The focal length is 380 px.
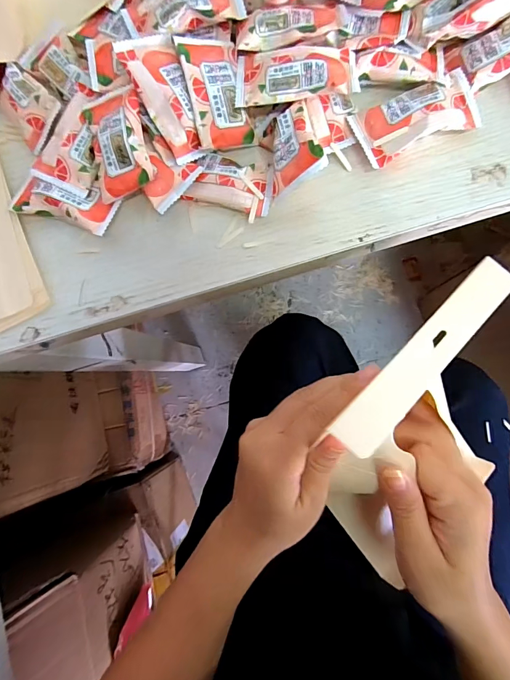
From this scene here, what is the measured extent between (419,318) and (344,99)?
0.773 m

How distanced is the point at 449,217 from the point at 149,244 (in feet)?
0.648

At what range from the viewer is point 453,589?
8.04 inches

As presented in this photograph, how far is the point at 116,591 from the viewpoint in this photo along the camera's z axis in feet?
1.831

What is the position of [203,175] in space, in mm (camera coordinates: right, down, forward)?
(-33, -107, 243)

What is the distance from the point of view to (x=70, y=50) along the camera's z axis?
0.260m

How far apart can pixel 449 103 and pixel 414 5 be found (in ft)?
0.226

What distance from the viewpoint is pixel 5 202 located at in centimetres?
25.7

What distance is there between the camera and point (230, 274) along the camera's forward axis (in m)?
0.250

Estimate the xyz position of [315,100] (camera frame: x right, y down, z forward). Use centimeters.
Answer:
(3.9, -15.3, 24.0)

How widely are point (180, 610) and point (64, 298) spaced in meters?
0.225

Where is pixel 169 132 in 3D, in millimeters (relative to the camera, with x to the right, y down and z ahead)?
(-54, -131, 237)

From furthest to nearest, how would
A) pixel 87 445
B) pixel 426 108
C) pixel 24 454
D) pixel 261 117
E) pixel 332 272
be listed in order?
pixel 332 272 → pixel 87 445 → pixel 24 454 → pixel 261 117 → pixel 426 108

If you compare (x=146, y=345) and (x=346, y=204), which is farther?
(x=146, y=345)

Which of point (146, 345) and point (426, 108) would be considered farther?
point (146, 345)

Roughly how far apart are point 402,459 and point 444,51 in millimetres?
261

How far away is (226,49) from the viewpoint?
0.794 feet

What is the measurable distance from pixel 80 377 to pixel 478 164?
0.649 m

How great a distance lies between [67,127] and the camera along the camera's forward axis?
24.7cm

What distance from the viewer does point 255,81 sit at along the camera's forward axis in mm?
232

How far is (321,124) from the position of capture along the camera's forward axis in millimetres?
242

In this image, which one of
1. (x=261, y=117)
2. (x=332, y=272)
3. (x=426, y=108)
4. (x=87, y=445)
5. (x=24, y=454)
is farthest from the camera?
(x=332, y=272)
